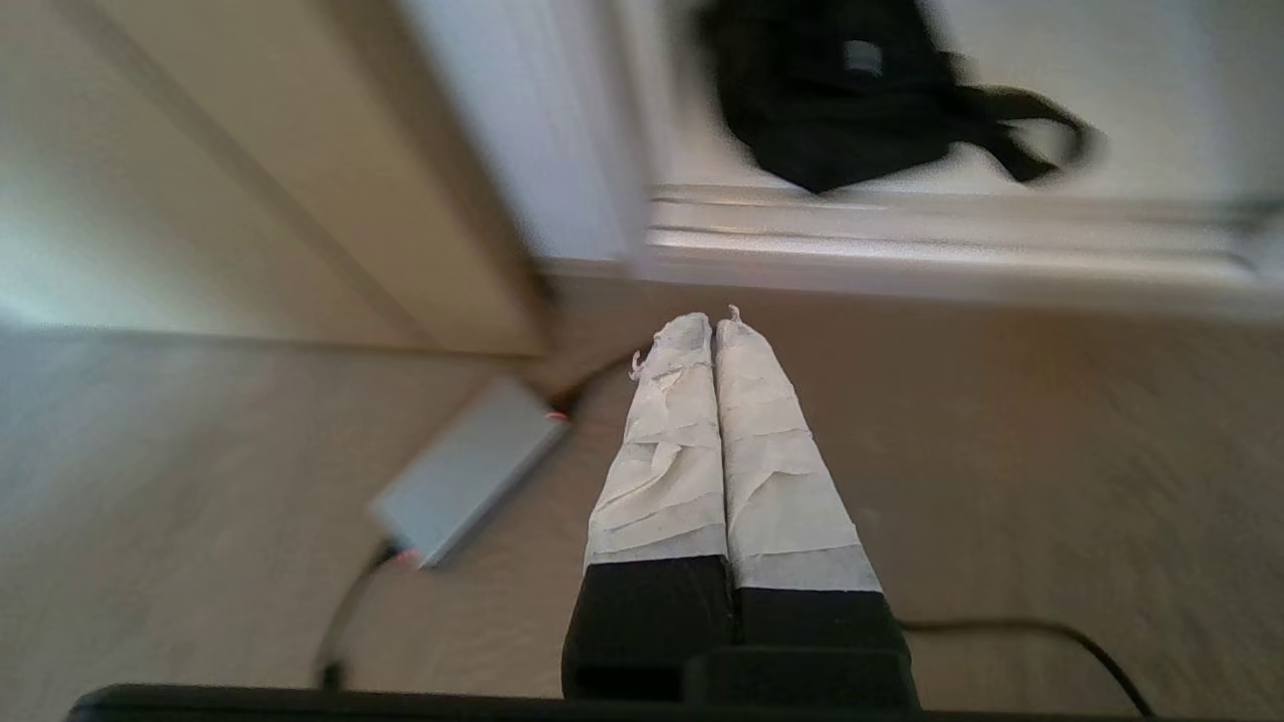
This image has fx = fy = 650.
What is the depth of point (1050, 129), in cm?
72.3
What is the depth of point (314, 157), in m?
0.496
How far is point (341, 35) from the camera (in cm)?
38.9
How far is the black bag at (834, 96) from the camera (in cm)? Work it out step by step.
Actual size ≈ 35.9 cm
Opposite edges: (718, 96), (1041, 96)
Apparent size = 1041 - 718 = 323 px
Depth = focal length · actual size / apparent size = 650 · 35.9 / 323 = 72.2 cm
